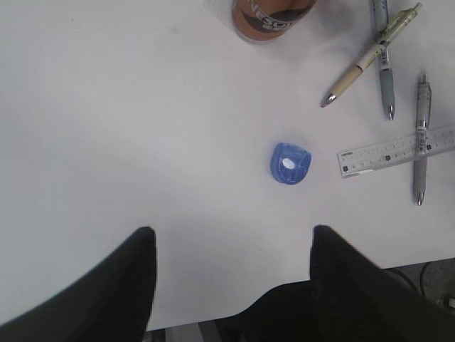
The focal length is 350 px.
**Question:** Someone who gets it wrong says the blue pencil sharpener near (291, 163) is on which side of the gripper in the camera view, right or left?
**Answer:** left

**Question:** Nudging the blue pencil sharpener near (291, 163) sideways with fingers on its right side in the camera's view: toward the gripper or away from the gripper?
**Answer:** toward the gripper

